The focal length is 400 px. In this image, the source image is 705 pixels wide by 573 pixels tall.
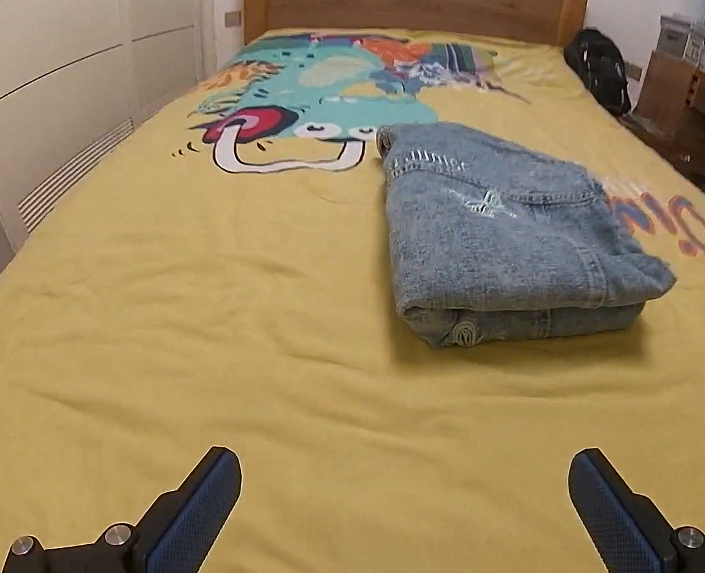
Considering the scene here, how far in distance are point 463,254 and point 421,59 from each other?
1.33 meters

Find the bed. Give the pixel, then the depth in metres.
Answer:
[155,353], 0.295 metres

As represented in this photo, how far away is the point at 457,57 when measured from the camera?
4.280 ft

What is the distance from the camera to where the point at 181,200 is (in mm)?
472

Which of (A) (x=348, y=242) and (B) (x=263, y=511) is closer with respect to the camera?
(B) (x=263, y=511)

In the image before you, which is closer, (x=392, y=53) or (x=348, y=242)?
(x=348, y=242)

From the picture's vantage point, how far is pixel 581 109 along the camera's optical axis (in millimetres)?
1059

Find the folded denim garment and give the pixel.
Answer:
[501, 238]

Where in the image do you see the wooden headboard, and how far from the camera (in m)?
[412,0], 1.507 m

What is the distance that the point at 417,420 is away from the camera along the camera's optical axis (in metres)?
0.25

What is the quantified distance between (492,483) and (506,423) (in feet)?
0.15

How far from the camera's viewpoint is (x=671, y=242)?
43.8 cm

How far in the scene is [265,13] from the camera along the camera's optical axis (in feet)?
5.32

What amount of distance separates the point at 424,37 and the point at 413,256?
1542 millimetres

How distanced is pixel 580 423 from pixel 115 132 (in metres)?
1.61

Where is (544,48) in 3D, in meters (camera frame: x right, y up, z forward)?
(0.819, 1.123, 1.423)

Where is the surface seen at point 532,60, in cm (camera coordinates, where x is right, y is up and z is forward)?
(68.8, 95.0, 131.4)

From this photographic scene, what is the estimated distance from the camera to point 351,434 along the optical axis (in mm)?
241

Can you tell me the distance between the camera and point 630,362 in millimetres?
276

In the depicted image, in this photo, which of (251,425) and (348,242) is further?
(348,242)
